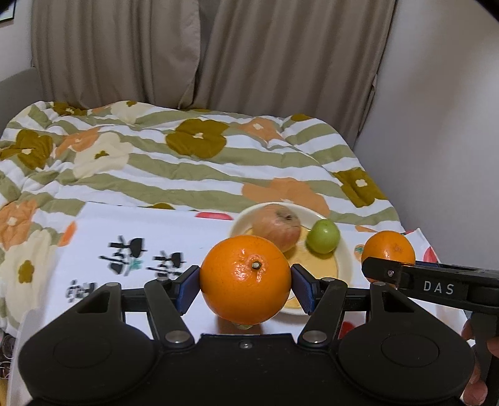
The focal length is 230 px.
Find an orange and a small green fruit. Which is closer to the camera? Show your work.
Orange: pixel (245, 275), depth: about 12.6 cm
Small green fruit: pixel (323, 239), depth: about 34.1 cm
Depths: 12.6 < 34.1
Answer: orange
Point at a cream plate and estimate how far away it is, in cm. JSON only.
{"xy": [336, 265], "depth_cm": 35.0}
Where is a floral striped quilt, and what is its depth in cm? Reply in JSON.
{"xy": [65, 157], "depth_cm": 70.9}
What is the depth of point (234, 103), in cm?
123.1
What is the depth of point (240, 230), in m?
0.356
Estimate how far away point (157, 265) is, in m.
0.310
